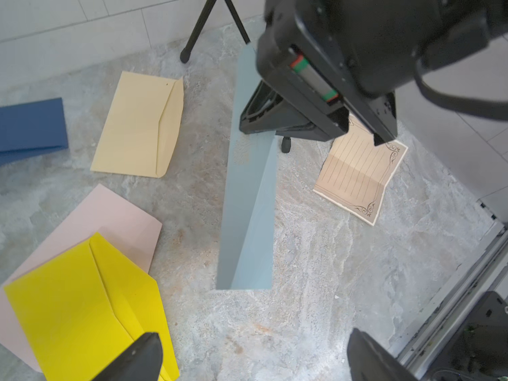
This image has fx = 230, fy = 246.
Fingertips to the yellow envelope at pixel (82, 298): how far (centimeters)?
31.6 cm.
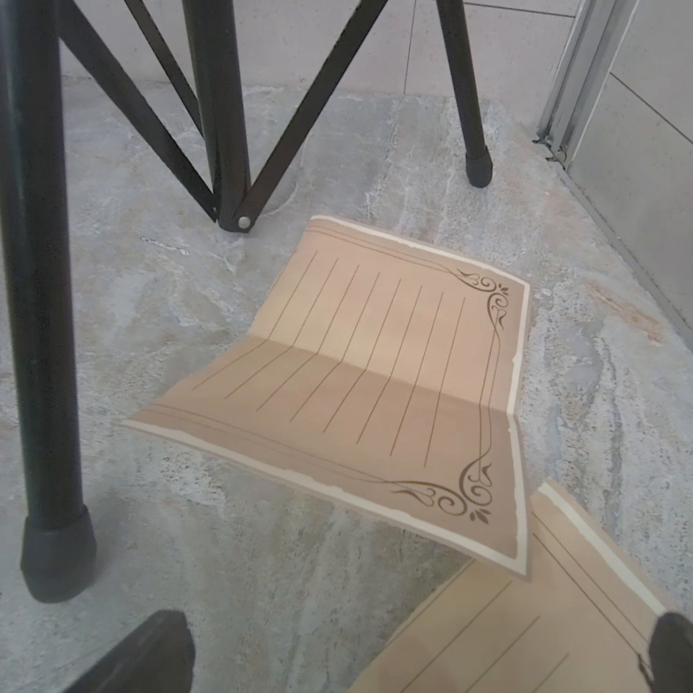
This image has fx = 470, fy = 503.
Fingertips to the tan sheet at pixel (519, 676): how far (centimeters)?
8.2 cm.
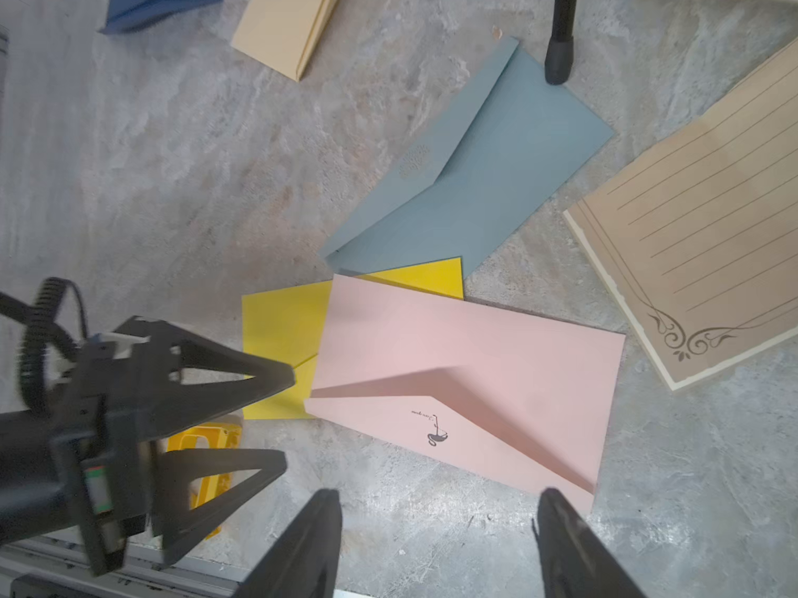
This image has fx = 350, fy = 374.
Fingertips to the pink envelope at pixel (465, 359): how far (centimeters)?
16.7 cm.
